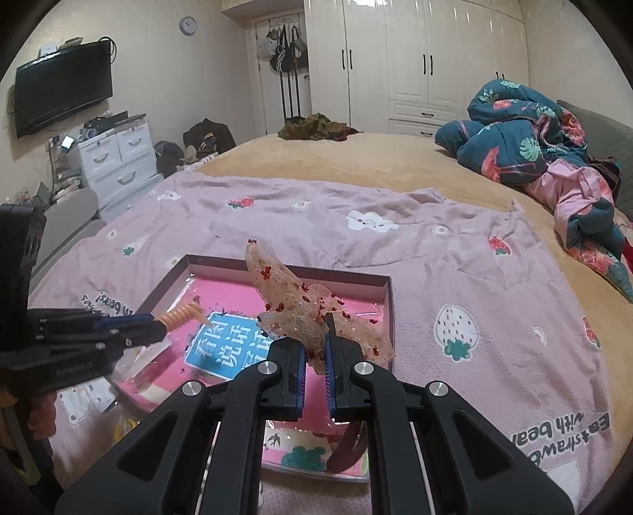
(1) Find which of the surface at (408, 217) and the surface at (448, 178) lies farther from the camera.
Solution: the surface at (448, 178)
(2) Compute the depth difference, the surface at (331, 125) minus the surface at (468, 218).
Solution: ~31.7 in
(3) Camera distance of the surface at (355, 443)?
Solution: ~6.1 in
(4) What's the spatial distance between the surface at (448, 178) and the surface at (331, 125)?
Solution: ~32.5 in
